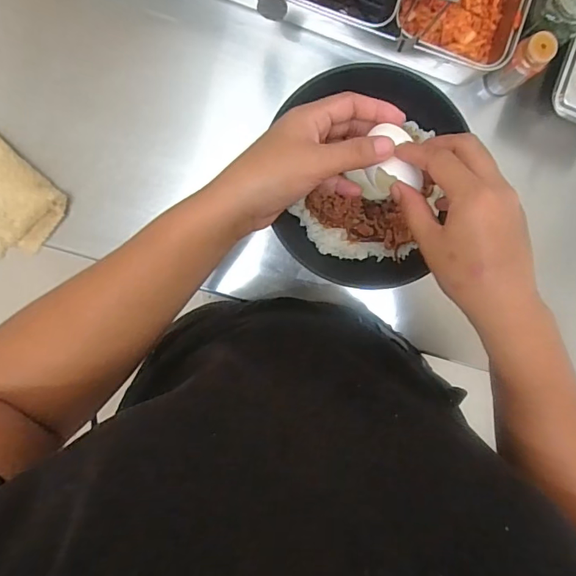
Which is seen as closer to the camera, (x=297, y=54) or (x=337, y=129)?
(x=337, y=129)

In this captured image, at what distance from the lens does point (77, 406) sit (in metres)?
0.297

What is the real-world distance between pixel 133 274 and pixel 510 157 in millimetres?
460

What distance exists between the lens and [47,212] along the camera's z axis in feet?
1.449

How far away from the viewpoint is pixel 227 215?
29.8 centimetres

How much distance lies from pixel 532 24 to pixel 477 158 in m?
0.209

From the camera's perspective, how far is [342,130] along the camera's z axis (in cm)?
34.2

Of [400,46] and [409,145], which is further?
[400,46]

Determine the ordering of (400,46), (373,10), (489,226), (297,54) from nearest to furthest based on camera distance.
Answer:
(489,226) → (400,46) → (373,10) → (297,54)

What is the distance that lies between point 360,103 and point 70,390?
259 millimetres

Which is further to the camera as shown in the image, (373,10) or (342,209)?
(373,10)

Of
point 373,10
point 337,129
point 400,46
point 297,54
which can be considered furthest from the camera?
point 297,54

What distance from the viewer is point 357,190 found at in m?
0.357

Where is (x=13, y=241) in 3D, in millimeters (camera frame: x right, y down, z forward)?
(-240, -42, 449)

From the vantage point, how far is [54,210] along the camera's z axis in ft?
1.453

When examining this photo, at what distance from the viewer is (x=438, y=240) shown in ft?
0.879

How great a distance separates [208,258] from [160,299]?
40 millimetres

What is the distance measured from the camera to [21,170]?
1.425 feet

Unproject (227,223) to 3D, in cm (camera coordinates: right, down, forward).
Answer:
(-3.6, -4.1, 30.1)

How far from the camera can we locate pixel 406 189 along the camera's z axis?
30.0cm

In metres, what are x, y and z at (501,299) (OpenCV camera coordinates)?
(0.125, 0.006, 0.258)

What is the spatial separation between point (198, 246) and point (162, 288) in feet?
0.112

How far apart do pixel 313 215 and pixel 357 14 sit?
20.4 centimetres
